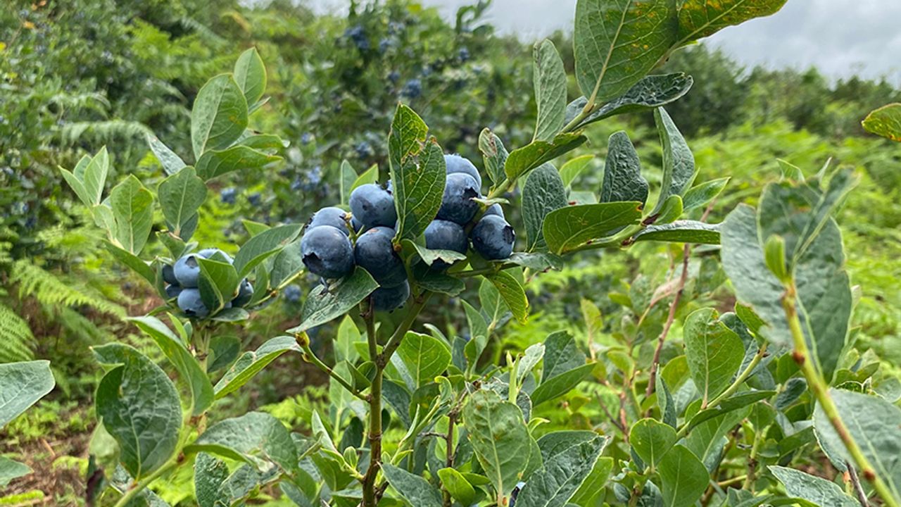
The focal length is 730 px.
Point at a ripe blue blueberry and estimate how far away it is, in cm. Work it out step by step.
Pixel: (379, 256)
Edges: (365, 232), (396, 284)
Apparent size = √((396 - 365)² + (284 - 232)²) = 61 px
Real size ≈ 1.7 cm
Distance from the camera = focal length · real size / apparent size = 730 · 1.7 / 61 = 20.3 cm
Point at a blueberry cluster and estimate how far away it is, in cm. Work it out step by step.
Pixel: (381, 233)
Edges: (302, 254), (502, 211)
Apparent size = √((502 - 302)² + (254 - 211)²) = 205 px
Real size ≈ 5.6 cm
Distance from the camera = focal length · real size / apparent size = 730 · 5.6 / 205 = 19.9 cm
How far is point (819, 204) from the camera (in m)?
0.13
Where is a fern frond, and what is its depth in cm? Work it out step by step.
Pixel: (57, 289)
Edges: (11, 272), (124, 315)
Apparent size = √((124 - 11)² + (315 - 272)²) = 121 px
Real size ≈ 17.8 cm
Distance from the camera = focal length · real size / apparent size = 730 · 17.8 / 121 = 107.4 cm
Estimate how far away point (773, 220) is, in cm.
13.7
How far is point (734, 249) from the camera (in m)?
0.14
